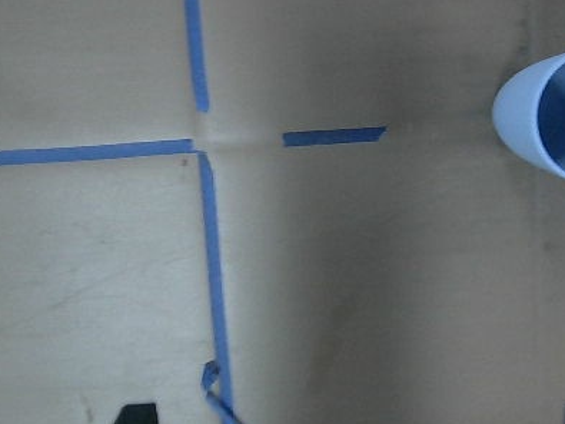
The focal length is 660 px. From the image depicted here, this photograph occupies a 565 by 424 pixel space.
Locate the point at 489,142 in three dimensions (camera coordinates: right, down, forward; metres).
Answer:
(0.148, -0.049, 0.463)

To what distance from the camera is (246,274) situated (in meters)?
0.483

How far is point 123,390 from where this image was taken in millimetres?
501

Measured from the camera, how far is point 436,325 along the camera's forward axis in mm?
489

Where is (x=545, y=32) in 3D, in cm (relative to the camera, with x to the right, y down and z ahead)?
(18.4, -12.6, 44.8)

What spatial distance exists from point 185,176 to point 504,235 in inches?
9.19

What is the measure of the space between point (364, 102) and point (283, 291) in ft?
0.485

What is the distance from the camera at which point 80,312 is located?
490 millimetres

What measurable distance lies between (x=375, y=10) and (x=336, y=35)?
32 millimetres

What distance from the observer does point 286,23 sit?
0.450 metres

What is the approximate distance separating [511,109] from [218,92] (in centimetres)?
19.7

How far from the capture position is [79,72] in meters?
0.458

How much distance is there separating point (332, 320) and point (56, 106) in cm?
24.7

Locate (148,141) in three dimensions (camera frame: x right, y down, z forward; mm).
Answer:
(-94, -50, 466)

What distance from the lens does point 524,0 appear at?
44.4 centimetres

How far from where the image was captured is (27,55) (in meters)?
0.456

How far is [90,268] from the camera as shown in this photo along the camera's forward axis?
1.587 feet

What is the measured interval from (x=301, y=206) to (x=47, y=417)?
242 millimetres

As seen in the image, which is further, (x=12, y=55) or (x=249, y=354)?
(x=249, y=354)
